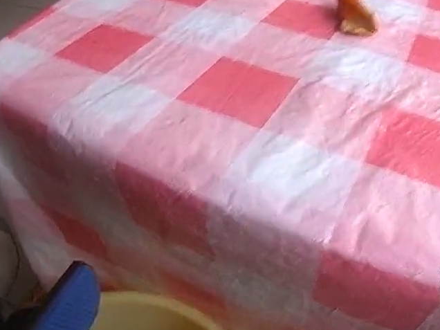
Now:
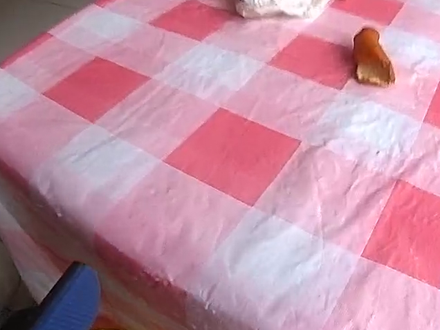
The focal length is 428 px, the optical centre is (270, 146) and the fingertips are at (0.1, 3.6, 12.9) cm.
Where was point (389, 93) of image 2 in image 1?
[373, 41]
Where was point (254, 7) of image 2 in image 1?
out of view
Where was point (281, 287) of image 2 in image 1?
[295, 189]
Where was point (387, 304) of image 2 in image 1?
[393, 199]
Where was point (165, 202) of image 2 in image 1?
[181, 129]
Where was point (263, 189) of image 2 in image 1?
[270, 115]
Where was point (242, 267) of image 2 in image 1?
[258, 175]
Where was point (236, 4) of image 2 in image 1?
out of view
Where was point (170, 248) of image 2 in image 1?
[190, 164]
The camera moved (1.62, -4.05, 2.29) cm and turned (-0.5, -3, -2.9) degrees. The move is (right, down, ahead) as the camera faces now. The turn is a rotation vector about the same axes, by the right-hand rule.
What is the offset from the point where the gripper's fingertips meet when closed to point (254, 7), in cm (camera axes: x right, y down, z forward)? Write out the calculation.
In image 1: out of view, so can't triangulate
Estimated depth ~ 32.4 cm
Right of the camera ~ -1.3 cm
Down from the camera ~ -11.0 cm
Offset = (right, down, depth) - fingertips = (-1.3, -11.0, 32.4) - (0.1, 3.6, 12.9) = (-1.4, -14.6, 19.5) cm
Would closing now pinch that exact spot? no
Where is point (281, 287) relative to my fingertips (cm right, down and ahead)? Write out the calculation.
In image 1: (295, 189)
Lens distortion: small
Corrected for the turn = (295, 189) rotated by (0.5, 3, 2.9) degrees = (315, 187)
Parallax in y = 187 - 287 = -100 px
Pixels from centre = 187 - 146 = 41 px
Depth = (focal length * move down - pixels from centre * move ahead) / parallax = (428 * (-4.05) - 41 * 2.29) / (-100) = (-1733.4 - 93.89) / (-100) = -1827.29 / (-100) = 18.3 cm
Right of the camera ~ 0.5 cm
Down from the camera ~ 6.2 cm
Offset = (right, down, depth) - fingertips = (0.5, 6.2, 18.3) - (0.1, 3.6, 12.9) = (0.4, 2.6, 5.4) cm
Would closing now pinch that exact spot? no
